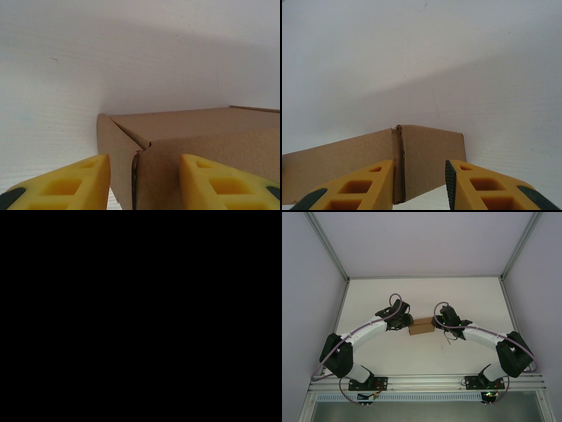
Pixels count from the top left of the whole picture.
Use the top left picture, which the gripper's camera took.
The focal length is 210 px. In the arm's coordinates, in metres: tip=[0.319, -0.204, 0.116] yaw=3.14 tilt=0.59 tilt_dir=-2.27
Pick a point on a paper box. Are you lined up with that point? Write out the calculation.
Paper box: at (215, 129)
Where the gripper would land: (146, 162)
Offset right in the image ~ 0.050 m
Offset up in the image ~ 0.008 m
Image right, in the arm's axes = (cos(yaw), sin(yaw)) = (cos(3.14), sin(3.14)) = (-1.000, 0.002)
Image up, in the arm's axes = (-sin(yaw), cos(yaw)) = (-0.002, -1.000)
Move = offset right * image right + offset up * image up = 0.050 * (-1.000, 0.002) + 0.008 * (-0.002, -1.000) = (-0.050, -0.008) m
Target = tip + move = (0.319, -0.204) + (-0.050, -0.008) = (0.269, -0.212) m
Distance to move = sqrt((-0.050)**2 + (-0.008)**2) = 0.051 m
Lined up (within 0.02 m)? 0.051 >= 0.02, so no
